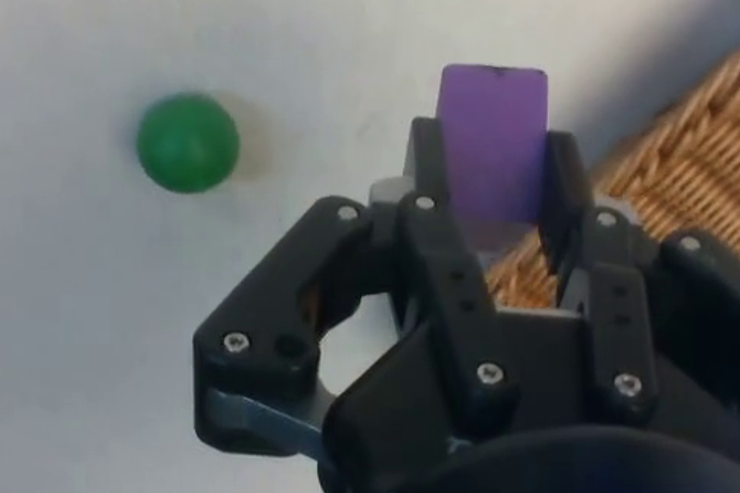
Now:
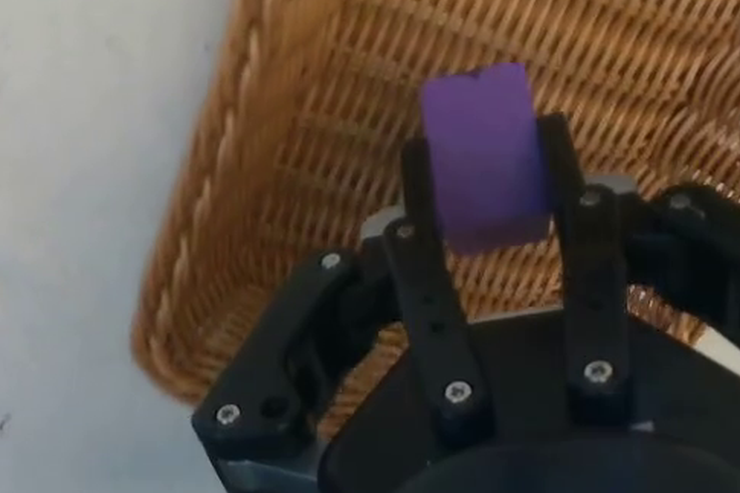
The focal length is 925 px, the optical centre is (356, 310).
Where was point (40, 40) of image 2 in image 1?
[429, 92]
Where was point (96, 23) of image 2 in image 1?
hidden
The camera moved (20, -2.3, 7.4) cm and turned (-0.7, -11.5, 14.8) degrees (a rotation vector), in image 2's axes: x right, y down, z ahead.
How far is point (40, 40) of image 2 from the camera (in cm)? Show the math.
Match in image 1: (429, 92)
Lens distortion: small
Without the rotation = (429, 92) rotated by (0.7, 11.5, -14.8) degrees = (557, 37)
Parallax in x = 557 − 40 = 517 px
Pixels from centre = 557 − 356 = 201 px
Depth = (focal length × move right − pixels from centre × move ahead) / parallax = (925 × 20 − 201 × 7.4) / 517 = (18500 − 1487.4) / 517 = 17012.6 / 517 = 32.9 cm
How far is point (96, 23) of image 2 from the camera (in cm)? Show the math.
Match in image 1: hidden, so can't triangulate
Depth ≈ 32.8 cm
